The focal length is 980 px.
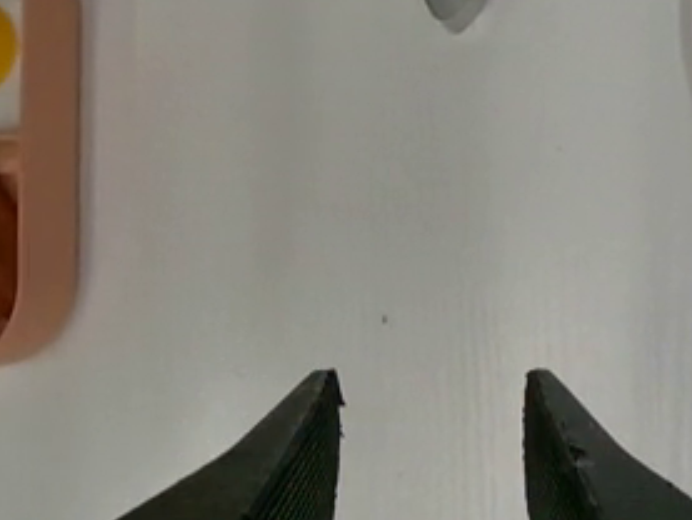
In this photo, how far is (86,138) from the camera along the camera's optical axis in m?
0.438

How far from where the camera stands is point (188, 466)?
419 millimetres

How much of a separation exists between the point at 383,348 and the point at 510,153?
92mm

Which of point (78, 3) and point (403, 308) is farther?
point (78, 3)

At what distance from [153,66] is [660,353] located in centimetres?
24.3

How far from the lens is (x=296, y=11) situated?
16.08 inches

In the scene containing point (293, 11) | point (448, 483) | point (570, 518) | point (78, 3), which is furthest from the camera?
point (78, 3)

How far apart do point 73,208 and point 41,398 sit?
85 mm

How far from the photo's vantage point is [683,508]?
0.091 metres

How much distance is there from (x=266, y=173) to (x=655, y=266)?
0.162 m

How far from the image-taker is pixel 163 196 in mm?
426

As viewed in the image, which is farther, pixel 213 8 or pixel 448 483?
pixel 213 8

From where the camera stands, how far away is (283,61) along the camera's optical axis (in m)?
0.410

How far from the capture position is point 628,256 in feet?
1.189

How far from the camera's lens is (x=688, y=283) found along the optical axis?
355mm

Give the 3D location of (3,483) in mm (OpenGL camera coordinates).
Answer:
(-149, -98, -447)

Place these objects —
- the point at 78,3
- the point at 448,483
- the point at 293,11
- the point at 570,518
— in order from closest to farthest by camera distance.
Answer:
the point at 570,518, the point at 448,483, the point at 293,11, the point at 78,3

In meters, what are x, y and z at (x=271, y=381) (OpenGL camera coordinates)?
(-0.030, -0.050, -0.408)

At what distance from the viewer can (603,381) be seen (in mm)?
364

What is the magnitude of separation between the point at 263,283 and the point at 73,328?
0.297 feet

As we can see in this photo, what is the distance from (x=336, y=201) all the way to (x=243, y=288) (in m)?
0.054

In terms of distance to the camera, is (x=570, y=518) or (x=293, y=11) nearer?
(x=570, y=518)

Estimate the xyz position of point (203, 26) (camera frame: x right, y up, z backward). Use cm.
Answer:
(-5.9, 9.9, -42.2)
